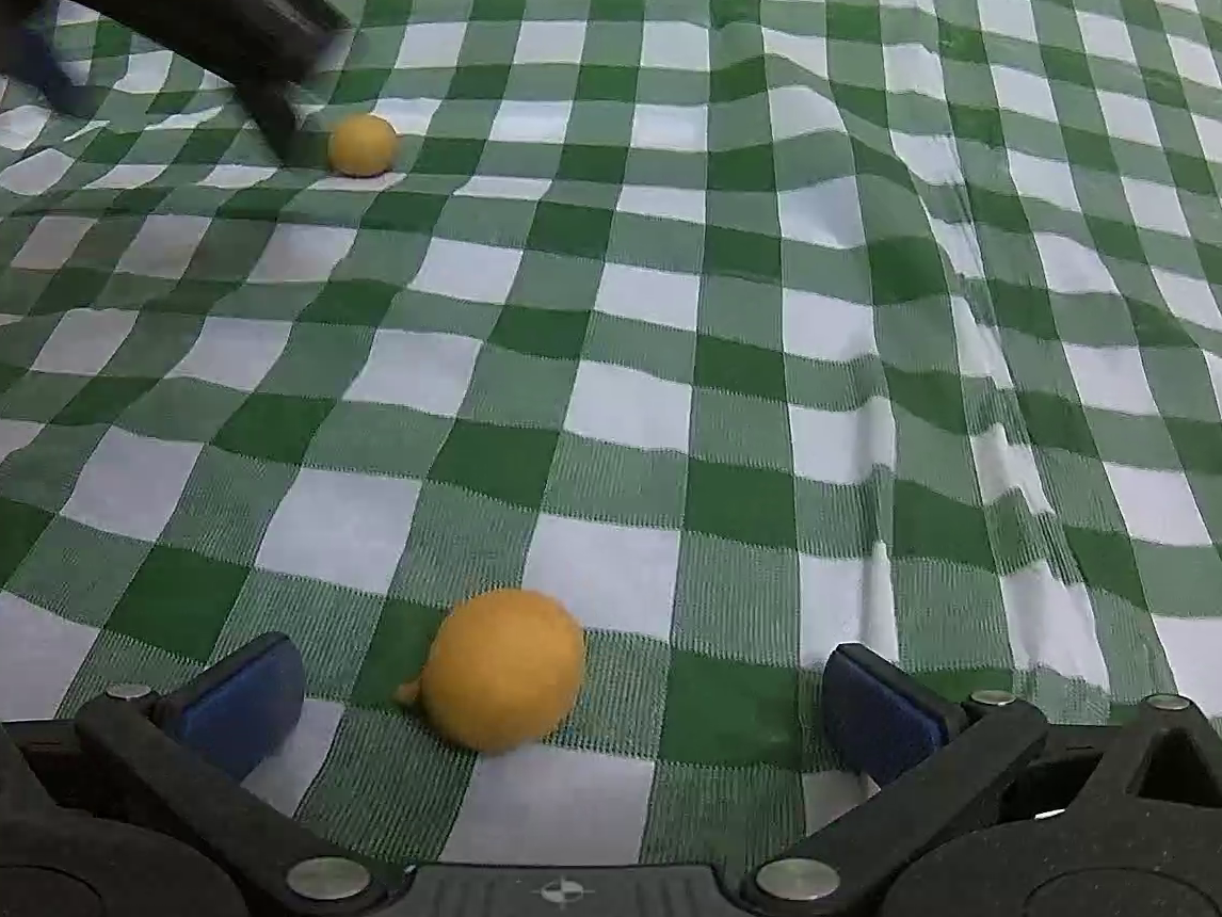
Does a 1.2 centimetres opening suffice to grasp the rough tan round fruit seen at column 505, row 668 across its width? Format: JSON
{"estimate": false}
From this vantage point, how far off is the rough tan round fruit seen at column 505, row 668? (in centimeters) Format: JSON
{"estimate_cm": 12.6}
